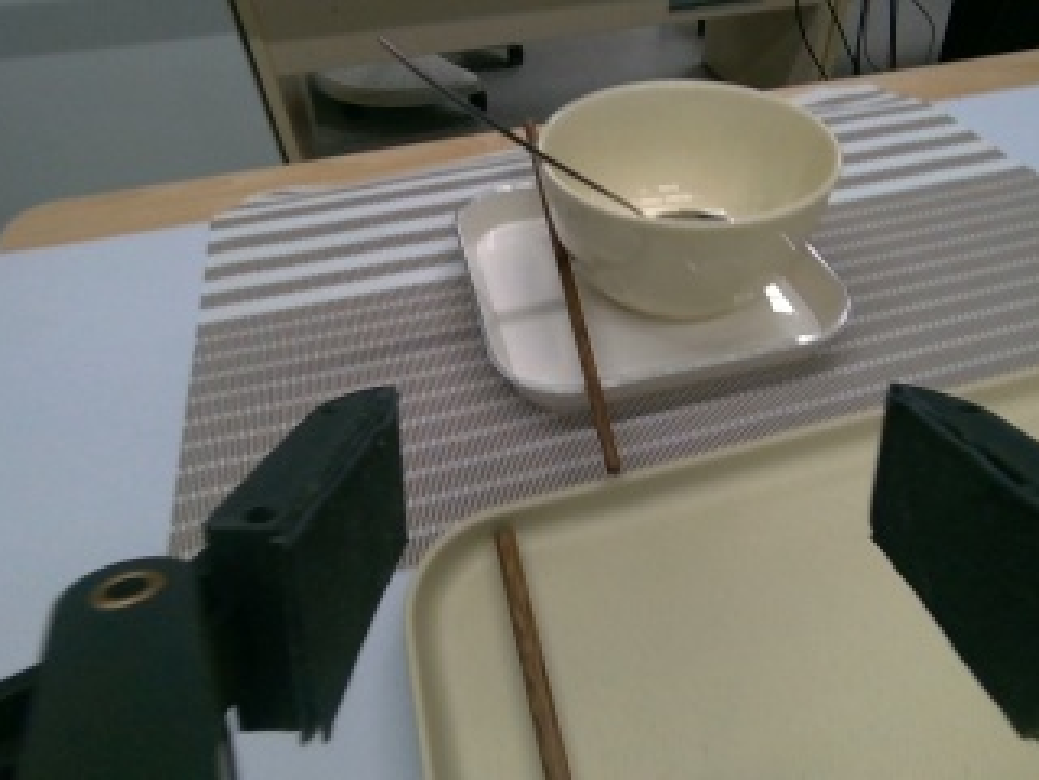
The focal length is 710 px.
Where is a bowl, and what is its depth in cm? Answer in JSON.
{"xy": [693, 144], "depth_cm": 32.9}
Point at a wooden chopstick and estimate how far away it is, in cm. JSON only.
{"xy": [615, 463], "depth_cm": 23.1}
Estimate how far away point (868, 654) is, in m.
0.201
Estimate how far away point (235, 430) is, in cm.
27.2
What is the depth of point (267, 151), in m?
1.347
